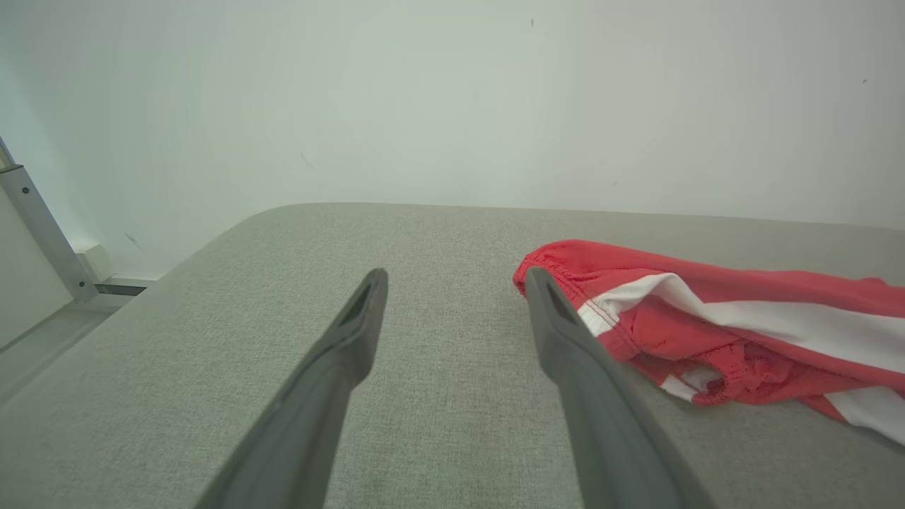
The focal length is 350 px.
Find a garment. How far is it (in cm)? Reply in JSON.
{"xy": [749, 336], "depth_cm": 20.8}
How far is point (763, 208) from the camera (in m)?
0.663
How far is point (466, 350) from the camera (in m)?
0.254
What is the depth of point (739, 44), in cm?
53.4
